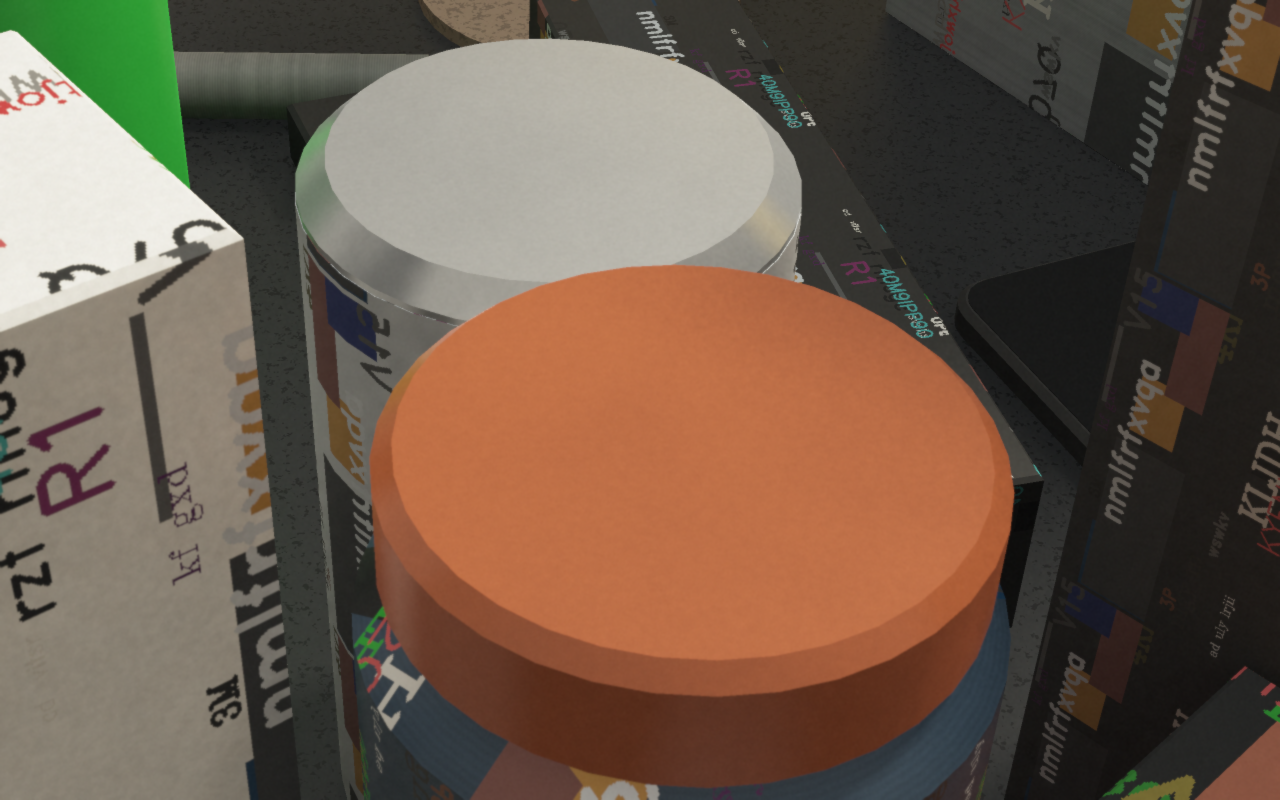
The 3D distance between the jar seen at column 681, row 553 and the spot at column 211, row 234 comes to 5 cm.
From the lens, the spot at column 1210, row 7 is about 23 cm away.
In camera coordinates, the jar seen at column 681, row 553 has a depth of 17 cm.
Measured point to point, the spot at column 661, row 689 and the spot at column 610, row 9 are 33 cm apart.
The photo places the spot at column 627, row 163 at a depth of 26 cm.
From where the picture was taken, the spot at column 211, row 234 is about 15 cm away.
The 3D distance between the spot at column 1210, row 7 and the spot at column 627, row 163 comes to 8 cm.
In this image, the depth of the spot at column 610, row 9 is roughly 47 cm.
